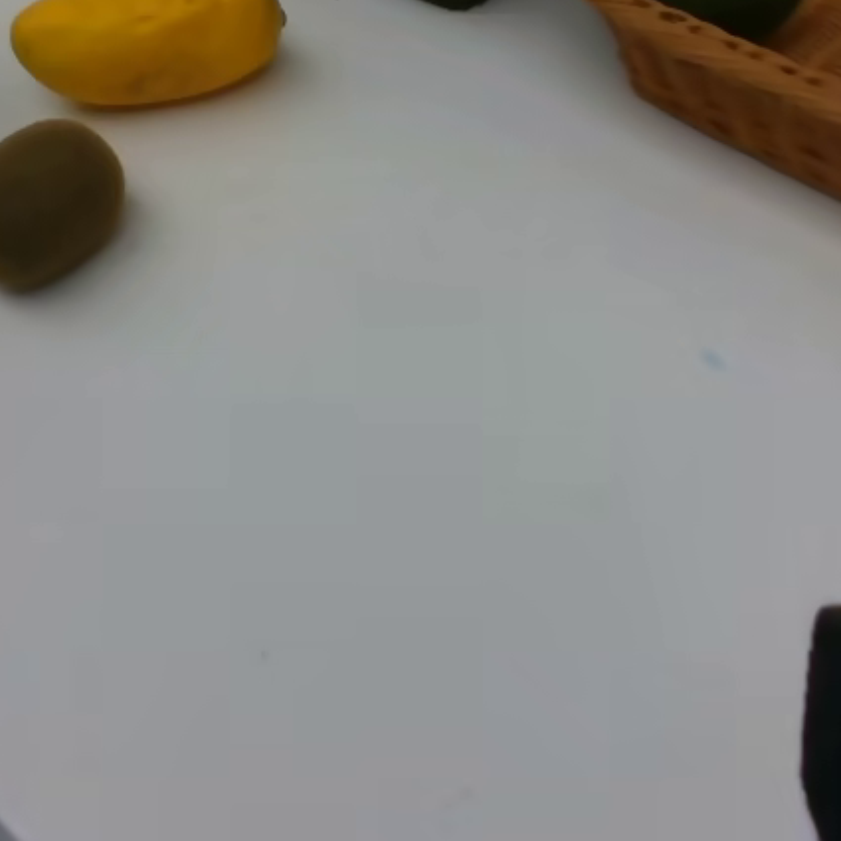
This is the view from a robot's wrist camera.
(1) The mango seen at x=173, y=28 is on the left or the right of the end effector?
Solution: Left.
(2) Looking through the gripper camera, what's the vertical distance between the gripper's aim line and the mango seen at x=173, y=28, in mm?
Solution: Up by 16 mm.
(3) the depth at the mango seen at x=173, y=28, in mm?
Solution: 509 mm.
